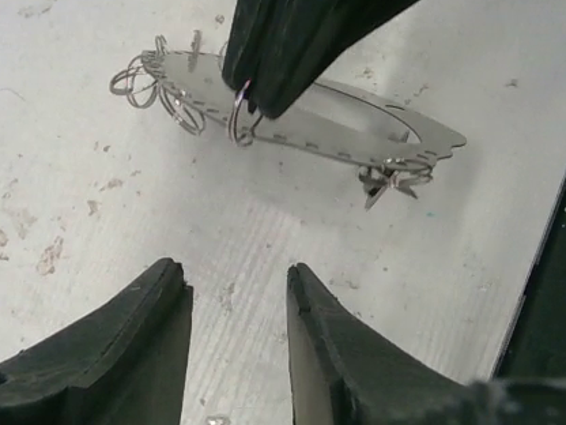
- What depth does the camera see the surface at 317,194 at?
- about 29.8 centimetres
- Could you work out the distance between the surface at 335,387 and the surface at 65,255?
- about 26.7 centimetres
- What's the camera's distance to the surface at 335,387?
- about 7.2 centimetres
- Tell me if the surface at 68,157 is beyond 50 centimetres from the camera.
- no
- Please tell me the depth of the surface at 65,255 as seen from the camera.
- about 30.9 centimetres
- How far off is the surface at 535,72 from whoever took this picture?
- about 29.6 centimetres
